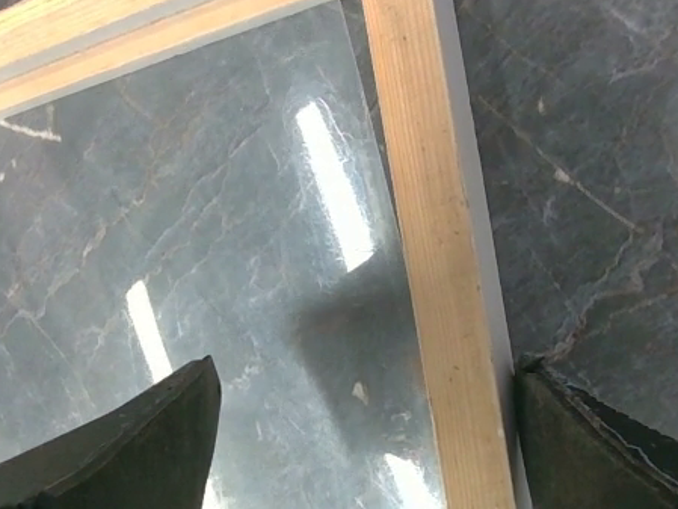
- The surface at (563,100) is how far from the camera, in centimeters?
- The depth is 14.6 centimeters.
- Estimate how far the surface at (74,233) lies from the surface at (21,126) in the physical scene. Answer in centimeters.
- That's roughly 4.0 centimeters.
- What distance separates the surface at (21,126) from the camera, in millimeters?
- Its depth is about 213 millimeters.
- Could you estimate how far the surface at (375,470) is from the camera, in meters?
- Depth: 0.166 meters.
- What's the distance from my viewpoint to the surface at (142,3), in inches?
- 7.2 inches, roughly.
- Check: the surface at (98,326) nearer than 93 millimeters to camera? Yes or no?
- no
